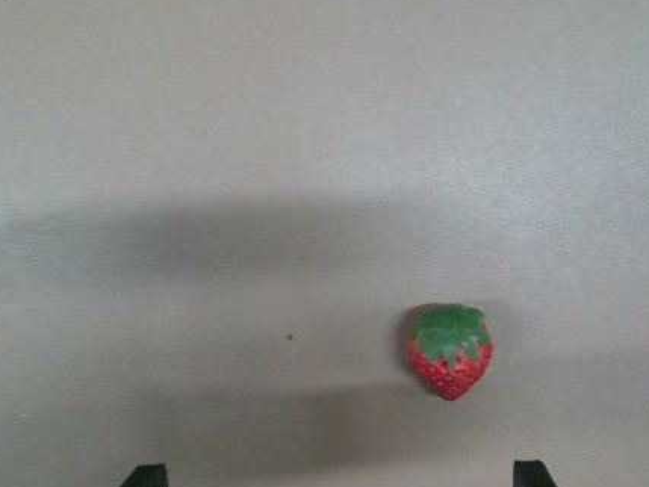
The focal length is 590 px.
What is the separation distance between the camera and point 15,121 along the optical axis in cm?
24.1

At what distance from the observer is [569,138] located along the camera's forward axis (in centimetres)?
22.3

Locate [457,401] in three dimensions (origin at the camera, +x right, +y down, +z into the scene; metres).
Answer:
(0.054, 0.064, 0.233)

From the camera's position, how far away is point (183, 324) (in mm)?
240

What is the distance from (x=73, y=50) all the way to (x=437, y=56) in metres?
0.141

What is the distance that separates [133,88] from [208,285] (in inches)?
3.22

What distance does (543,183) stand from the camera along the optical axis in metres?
0.225

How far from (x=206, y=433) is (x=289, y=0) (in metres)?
0.175

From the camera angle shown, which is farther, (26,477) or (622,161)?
(26,477)

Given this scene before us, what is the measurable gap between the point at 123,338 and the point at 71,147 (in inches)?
3.07

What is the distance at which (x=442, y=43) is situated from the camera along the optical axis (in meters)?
0.226

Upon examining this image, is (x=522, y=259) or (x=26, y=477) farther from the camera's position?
(x=26, y=477)

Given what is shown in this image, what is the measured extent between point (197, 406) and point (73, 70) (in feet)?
0.463

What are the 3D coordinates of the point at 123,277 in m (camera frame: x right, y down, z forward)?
(-0.079, 0.014, 0.241)

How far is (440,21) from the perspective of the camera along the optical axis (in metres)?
0.225

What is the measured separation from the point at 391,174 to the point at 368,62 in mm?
44

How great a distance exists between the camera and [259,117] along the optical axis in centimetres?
23.4

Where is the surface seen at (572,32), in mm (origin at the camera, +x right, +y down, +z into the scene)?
(97, -82, 221)

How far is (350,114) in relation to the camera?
23.1 centimetres

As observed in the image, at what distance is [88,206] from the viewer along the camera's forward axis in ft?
0.790
